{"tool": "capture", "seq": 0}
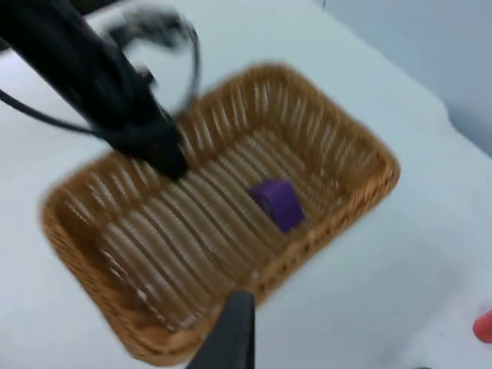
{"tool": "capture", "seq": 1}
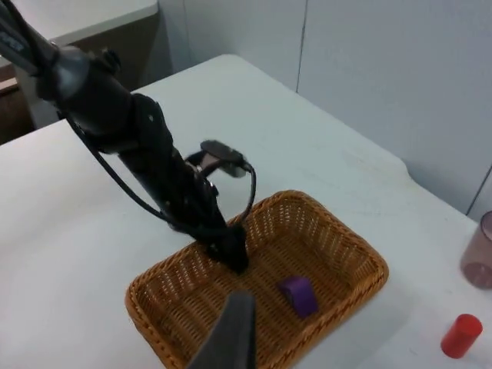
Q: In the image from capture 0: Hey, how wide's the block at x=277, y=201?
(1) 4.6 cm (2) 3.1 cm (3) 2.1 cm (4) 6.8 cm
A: 1
